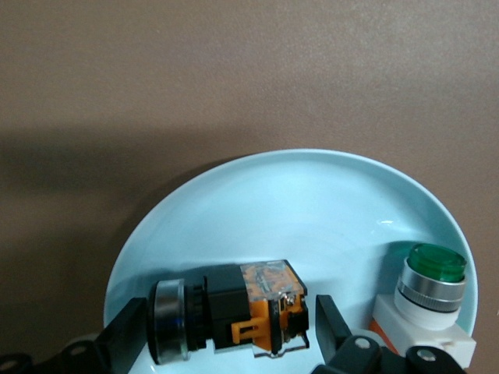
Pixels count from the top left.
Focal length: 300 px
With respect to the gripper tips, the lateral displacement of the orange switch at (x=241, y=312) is 0.2 inches right.
